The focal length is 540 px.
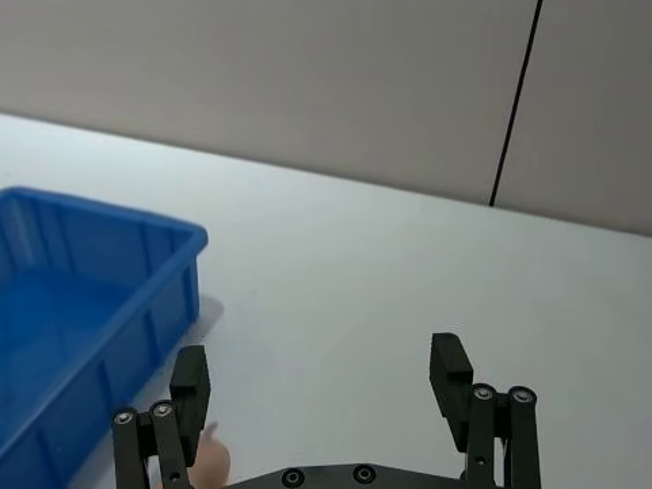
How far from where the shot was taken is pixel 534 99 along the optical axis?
492mm

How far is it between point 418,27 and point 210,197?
0.263 meters

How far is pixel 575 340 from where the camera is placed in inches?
15.55

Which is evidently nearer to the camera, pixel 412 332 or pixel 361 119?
pixel 412 332

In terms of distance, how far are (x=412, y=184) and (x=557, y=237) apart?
0.507 feet

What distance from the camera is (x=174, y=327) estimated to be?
36.8cm

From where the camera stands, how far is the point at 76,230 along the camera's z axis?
39.9cm

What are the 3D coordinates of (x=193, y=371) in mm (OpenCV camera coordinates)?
(-38, 36, 153)

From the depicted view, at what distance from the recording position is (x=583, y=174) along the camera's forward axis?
512 millimetres

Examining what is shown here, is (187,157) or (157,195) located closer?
(157,195)

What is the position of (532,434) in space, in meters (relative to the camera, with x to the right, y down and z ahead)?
(0.051, 0.047, 0.136)

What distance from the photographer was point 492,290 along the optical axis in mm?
441

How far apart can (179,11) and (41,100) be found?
0.255 m

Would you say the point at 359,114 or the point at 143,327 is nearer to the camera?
the point at 143,327

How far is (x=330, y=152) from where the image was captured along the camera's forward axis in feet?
1.939

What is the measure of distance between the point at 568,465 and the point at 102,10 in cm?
61.6

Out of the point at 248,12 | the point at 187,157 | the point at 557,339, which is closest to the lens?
the point at 557,339

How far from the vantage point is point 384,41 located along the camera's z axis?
50.9 centimetres

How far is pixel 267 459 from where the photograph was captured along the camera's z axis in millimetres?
310

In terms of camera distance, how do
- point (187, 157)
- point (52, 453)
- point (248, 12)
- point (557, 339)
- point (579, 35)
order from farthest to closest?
point (187, 157) > point (248, 12) > point (579, 35) > point (557, 339) > point (52, 453)

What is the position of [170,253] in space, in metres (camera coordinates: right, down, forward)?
(-0.113, 0.007, 0.383)

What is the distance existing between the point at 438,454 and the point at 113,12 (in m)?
0.556

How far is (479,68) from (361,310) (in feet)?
0.840
